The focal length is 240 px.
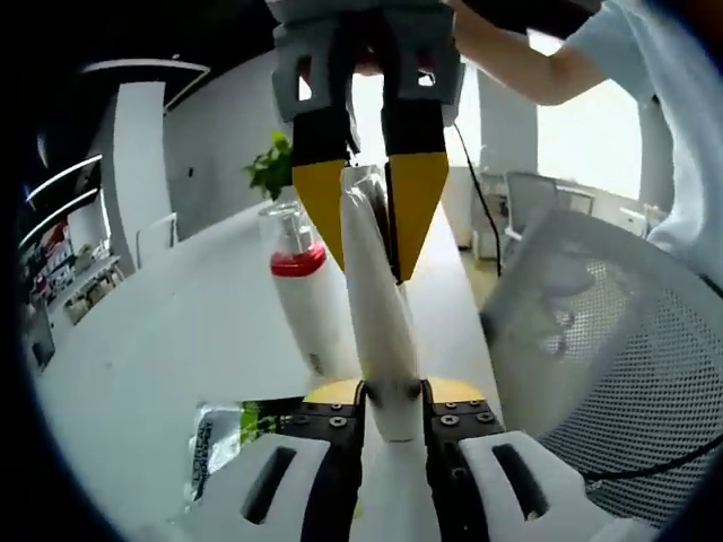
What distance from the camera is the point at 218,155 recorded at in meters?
1.895

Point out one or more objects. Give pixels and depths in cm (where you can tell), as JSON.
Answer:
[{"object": "white tube", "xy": [379, 305], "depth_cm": 8.7}, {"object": "white pump bottle", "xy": [310, 299], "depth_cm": 16.4}, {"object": "white tabletop", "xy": [147, 350]}, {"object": "green-and-black sachet", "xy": [232, 427], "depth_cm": 15.4}]

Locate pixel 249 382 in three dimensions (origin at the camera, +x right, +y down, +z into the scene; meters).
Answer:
(-0.146, 0.111, 0.209)

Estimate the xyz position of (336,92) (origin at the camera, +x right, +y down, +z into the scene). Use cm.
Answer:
(-1.8, -7.0, 6.8)

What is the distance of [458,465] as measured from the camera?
0.047 meters

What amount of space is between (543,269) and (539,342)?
0.262ft

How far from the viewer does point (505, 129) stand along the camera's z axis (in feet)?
5.479

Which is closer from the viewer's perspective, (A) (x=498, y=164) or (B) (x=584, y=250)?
(B) (x=584, y=250)

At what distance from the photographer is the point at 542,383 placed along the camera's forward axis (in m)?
0.193

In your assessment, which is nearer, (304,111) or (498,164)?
(304,111)

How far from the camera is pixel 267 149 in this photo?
1922 mm

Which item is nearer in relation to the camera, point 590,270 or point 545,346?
point 590,270

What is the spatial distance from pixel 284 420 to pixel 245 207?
2.638m

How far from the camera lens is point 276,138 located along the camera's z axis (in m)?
0.807

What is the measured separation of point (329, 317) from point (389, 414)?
0.099 metres

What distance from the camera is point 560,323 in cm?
19.5

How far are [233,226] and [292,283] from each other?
990 millimetres

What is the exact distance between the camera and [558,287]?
20.3 centimetres
